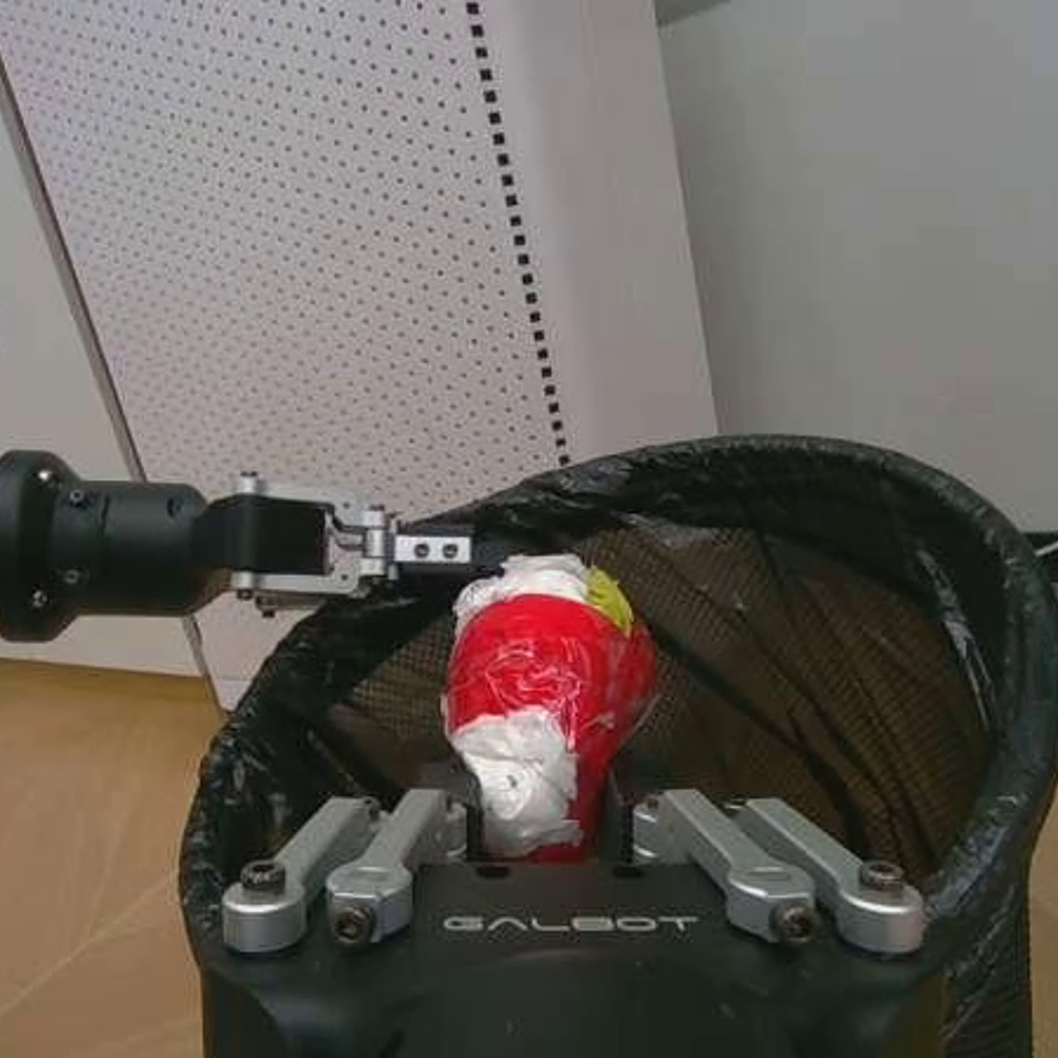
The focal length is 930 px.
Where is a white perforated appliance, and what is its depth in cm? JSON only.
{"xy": [375, 234], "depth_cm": 72.0}
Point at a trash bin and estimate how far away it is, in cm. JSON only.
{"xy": [851, 559], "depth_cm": 28.8}
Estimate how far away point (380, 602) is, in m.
0.341
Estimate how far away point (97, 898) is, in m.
0.864
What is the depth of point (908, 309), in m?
1.001
